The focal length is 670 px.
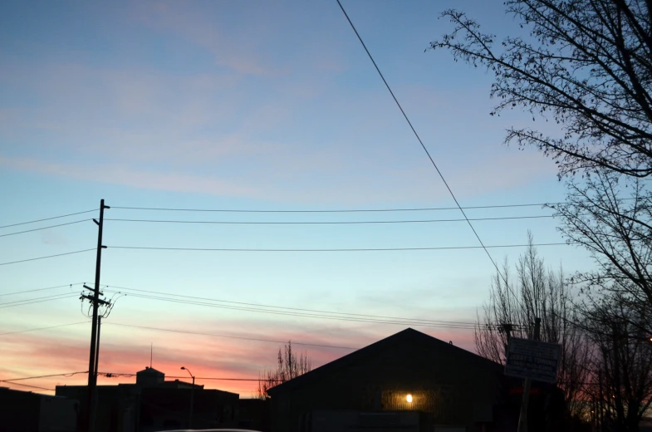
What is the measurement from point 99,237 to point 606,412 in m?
27.6

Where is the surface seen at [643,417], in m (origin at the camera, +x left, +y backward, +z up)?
(-18.53, -39.34, -11.76)

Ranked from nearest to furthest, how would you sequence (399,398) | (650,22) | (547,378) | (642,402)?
(650,22)
(547,378)
(399,398)
(642,402)

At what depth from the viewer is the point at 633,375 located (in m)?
31.7

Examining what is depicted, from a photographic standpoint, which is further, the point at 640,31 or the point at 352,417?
the point at 352,417

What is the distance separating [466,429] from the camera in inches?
1075

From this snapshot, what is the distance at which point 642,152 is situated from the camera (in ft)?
36.8

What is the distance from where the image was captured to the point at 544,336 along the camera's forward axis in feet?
112

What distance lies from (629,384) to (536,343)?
21309 mm

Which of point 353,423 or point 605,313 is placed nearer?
point 605,313

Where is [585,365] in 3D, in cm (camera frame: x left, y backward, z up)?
(-1278, -3312, -737)

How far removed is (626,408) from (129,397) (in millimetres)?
42312

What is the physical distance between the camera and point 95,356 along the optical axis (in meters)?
32.1

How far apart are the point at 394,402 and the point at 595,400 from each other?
1271cm

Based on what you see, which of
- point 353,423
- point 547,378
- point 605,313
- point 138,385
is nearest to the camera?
point 547,378

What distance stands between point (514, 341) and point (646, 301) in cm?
475

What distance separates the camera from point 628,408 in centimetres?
3294

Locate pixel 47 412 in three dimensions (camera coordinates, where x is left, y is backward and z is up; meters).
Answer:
(15.43, -37.38, -10.90)

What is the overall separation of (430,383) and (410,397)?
103 centimetres

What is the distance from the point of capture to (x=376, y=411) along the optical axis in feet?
72.7

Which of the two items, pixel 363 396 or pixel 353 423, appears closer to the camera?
pixel 353 423

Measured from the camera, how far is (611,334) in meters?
16.0

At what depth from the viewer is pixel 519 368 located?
13297 mm
